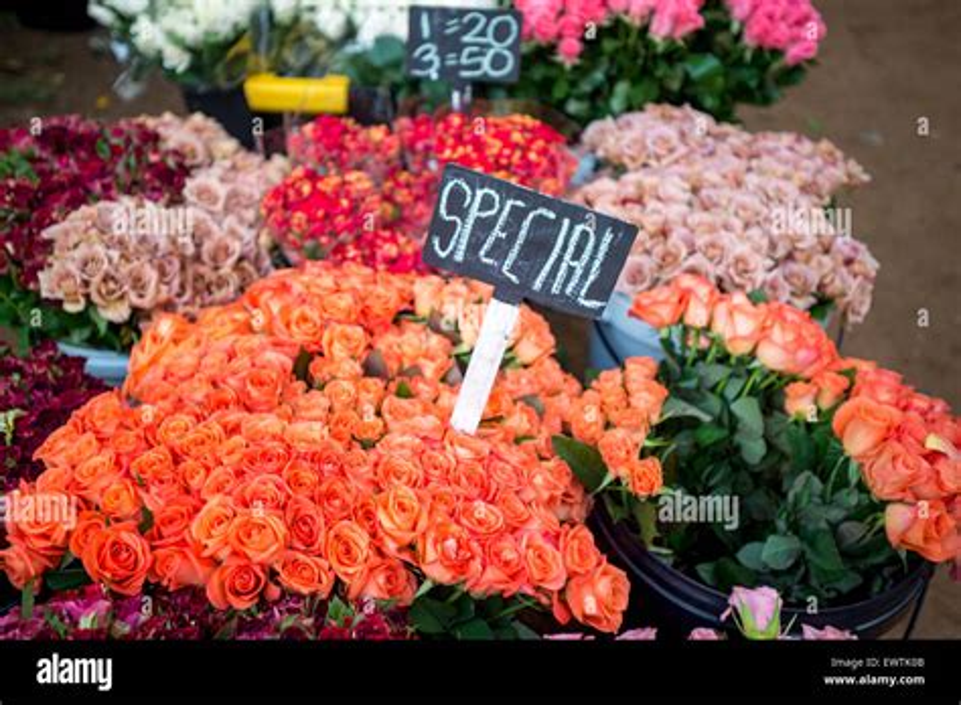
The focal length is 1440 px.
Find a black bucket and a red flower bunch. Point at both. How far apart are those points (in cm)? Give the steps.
Black bucket: pixel (708, 604), depth ≈ 135.6 cm
Red flower bunch: pixel (398, 179), depth ≈ 182.6 cm
Difference in the image plane ≈ 55.9 cm
Depth difference = 182.6 - 135.6 = 47.0 cm
Distance = √(difference in the image plane² + depth difference²) = √(55.9² + 47.0²) = 73.0 cm
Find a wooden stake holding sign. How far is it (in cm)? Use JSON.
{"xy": [520, 264], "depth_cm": 127.4}
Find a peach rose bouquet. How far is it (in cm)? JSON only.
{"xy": [795, 450], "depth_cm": 142.7}
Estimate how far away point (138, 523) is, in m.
1.22
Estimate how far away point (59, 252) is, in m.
1.60
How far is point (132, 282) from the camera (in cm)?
160.9
